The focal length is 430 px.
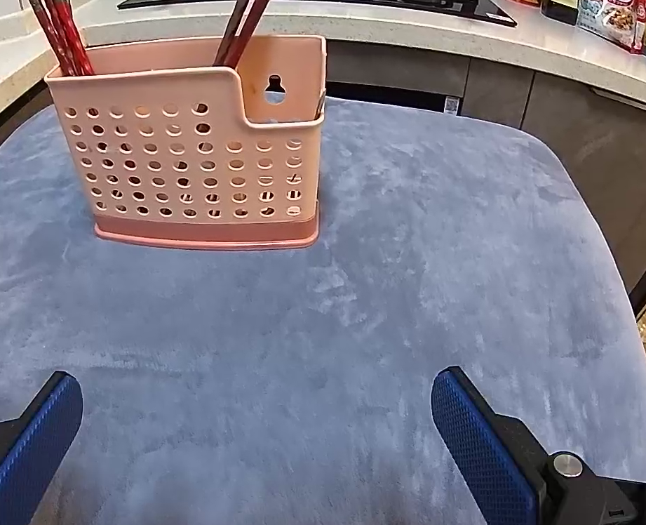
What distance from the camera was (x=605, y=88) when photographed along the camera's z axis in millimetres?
602

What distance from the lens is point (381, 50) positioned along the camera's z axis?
25.05 inches

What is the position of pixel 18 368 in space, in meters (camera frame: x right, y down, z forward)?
(-0.203, 0.074, 0.236)

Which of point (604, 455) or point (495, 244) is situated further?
point (495, 244)

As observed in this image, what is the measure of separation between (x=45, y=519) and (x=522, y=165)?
52.0 cm

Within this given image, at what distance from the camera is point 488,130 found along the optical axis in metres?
0.487

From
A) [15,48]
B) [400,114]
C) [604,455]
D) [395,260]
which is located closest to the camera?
[604,455]

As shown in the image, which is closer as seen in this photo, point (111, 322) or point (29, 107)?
point (111, 322)

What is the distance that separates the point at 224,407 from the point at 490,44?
64.6 centimetres

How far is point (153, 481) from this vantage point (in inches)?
8.03

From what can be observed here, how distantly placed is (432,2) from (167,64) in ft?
2.069

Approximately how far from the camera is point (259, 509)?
20.2cm

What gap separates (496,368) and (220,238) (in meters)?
0.221

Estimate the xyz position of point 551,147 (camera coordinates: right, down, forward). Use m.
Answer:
(0.441, -0.212, 0.724)

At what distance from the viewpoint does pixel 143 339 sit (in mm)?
266

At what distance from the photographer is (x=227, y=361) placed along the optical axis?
0.262m

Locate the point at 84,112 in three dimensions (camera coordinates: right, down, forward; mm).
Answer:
(-154, -100, 243)

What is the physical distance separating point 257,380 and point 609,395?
9.89 inches

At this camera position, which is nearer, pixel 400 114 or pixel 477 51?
pixel 400 114

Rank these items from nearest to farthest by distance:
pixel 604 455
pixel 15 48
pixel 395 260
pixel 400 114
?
1. pixel 604 455
2. pixel 395 260
3. pixel 400 114
4. pixel 15 48

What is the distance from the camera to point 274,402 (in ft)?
0.808

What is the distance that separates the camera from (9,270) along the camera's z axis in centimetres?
29.2

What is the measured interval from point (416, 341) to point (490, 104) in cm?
56.7
